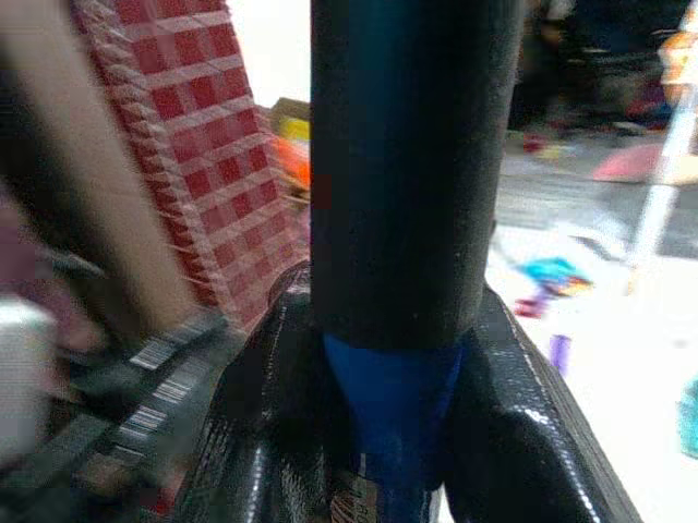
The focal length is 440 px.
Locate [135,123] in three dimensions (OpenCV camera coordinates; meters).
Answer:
(-0.246, -0.150, 0.501)

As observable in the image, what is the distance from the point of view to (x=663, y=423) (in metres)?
0.93

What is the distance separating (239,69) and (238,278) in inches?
11.16

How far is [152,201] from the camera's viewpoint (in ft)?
1.88

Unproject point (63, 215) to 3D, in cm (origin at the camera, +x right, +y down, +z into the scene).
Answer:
(-57.7, -8.0, 88.1)

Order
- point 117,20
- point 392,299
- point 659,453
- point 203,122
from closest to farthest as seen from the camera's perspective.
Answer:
point 392,299, point 117,20, point 203,122, point 659,453

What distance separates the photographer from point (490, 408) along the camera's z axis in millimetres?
57

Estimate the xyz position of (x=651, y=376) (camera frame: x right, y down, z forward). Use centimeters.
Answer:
(70.8, 28.6, 103.3)

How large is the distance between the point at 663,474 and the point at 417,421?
1062 mm

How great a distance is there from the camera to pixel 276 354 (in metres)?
0.06

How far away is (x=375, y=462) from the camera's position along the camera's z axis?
0.215 feet

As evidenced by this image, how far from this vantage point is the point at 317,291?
0.06m

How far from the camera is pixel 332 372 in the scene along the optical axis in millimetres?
62

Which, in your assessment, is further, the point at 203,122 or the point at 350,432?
the point at 203,122

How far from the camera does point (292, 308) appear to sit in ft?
0.23

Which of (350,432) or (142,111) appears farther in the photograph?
(142,111)

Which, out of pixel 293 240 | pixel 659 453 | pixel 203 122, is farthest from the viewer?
pixel 659 453

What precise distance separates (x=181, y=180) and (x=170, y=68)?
0.425 ft

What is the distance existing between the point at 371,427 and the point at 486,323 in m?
0.02

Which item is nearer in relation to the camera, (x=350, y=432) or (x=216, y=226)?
(x=350, y=432)

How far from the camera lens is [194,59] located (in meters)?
0.53

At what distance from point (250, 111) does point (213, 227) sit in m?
0.17

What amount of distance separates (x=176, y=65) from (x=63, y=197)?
521 mm
